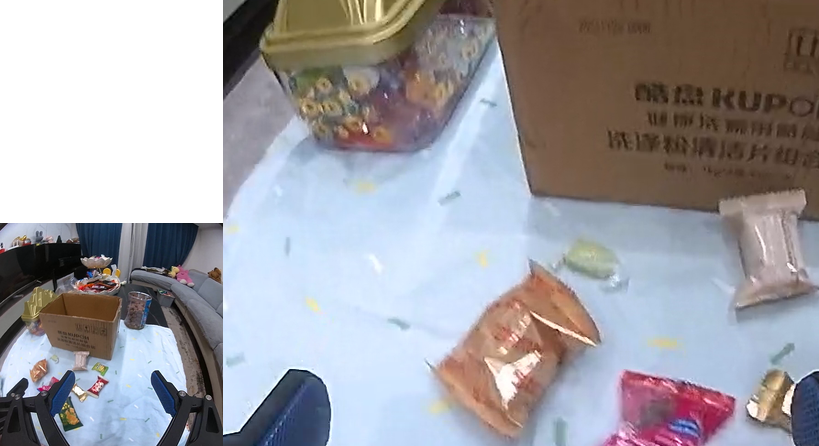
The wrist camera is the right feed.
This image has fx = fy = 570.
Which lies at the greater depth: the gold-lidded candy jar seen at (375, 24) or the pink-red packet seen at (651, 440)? gold-lidded candy jar
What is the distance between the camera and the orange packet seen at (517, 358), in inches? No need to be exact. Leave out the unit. 10
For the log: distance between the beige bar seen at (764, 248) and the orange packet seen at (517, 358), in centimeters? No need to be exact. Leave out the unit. 14
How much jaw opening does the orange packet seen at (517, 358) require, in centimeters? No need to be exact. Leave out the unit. 5
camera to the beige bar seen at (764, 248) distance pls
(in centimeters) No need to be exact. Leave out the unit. 28
